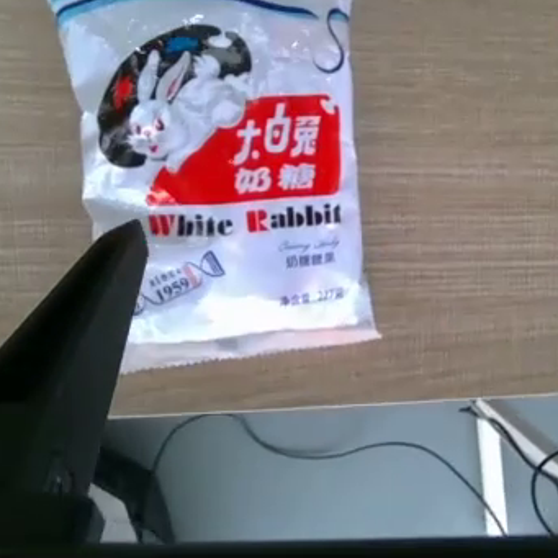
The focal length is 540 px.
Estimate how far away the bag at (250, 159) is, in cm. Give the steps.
Physical size ≈ 12.4 cm
Edge pixels: (83, 170), (354, 153)
Size in pixels = √((354 − 83)² + (170 − 153)²) = 272 px
Distance = focal length × physical size / size in pixels = 540 × 12.4 / 272 = 24.6 cm
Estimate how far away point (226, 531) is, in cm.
104.4
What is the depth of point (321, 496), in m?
1.059
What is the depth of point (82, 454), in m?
0.087
